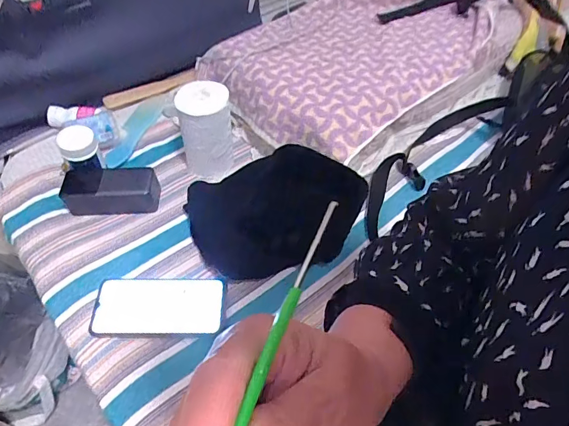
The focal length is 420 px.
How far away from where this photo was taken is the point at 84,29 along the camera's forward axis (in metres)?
0.805

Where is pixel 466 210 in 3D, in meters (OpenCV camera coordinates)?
(0.130, -0.002, 0.300)

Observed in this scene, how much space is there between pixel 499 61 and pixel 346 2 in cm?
39.5

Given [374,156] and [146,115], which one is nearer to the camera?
[374,156]

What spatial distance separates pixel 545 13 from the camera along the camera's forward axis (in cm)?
106.9

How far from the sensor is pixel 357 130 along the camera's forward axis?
2.070 ft

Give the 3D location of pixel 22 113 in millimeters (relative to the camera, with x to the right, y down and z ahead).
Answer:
(-455, -173, 732)

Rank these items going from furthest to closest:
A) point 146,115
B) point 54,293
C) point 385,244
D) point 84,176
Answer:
point 146,115 → point 84,176 → point 54,293 → point 385,244

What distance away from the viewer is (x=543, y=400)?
17.8 cm

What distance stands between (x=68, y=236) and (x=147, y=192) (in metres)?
0.132

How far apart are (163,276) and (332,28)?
2.120 ft

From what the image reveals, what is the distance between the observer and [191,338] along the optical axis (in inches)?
20.31

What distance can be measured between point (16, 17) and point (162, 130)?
0.870ft

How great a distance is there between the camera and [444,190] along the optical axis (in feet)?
1.117

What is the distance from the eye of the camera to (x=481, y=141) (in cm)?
83.0

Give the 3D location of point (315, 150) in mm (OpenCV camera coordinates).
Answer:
(44, -91, 607)

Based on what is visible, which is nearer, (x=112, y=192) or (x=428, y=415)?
(x=428, y=415)

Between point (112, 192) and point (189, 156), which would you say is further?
point (189, 156)

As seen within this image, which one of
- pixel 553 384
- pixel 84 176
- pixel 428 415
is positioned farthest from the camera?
pixel 84 176

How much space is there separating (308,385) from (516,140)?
203mm

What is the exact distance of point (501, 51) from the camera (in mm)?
927

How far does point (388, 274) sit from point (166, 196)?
18.47 inches

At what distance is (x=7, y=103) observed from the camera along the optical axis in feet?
2.324
